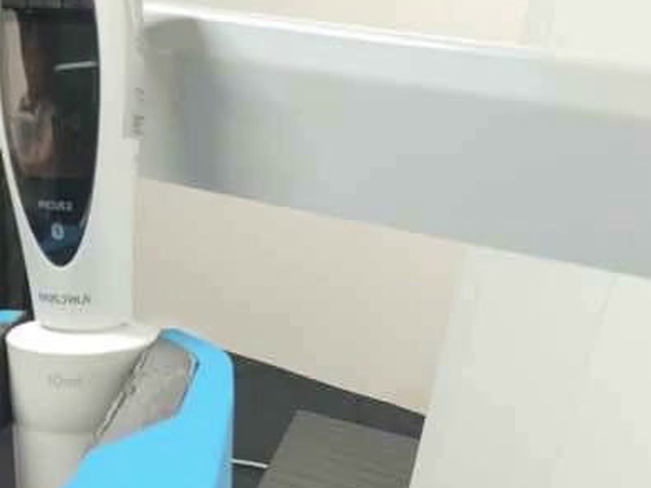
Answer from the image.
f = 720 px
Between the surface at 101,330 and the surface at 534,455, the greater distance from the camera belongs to the surface at 534,455.
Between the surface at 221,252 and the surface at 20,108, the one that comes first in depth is the surface at 20,108.
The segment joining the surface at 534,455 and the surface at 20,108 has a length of 0.311 m.
